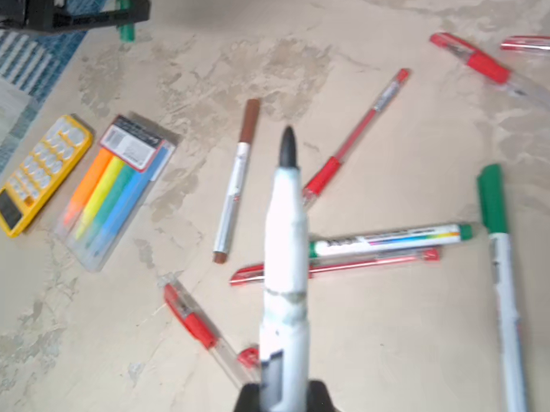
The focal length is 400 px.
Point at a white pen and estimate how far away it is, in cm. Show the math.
Location: (282, 345)
Edge pixels: (259, 334), (308, 335)
Span in pixels = √((308 − 259)² + (335 − 334)²) = 49 px
Physical span ≈ 1.0 cm
Distance from the camera = focal length × physical span ÷ span in pixels = 400 × 1.0 ÷ 49 = 8.2 cm
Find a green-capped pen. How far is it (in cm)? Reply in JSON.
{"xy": [491, 187], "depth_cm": 24.9}
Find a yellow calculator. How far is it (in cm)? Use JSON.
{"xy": [35, 180], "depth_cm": 47.3}
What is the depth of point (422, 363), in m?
0.236
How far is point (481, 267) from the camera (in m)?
0.243
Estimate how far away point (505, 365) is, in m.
0.216
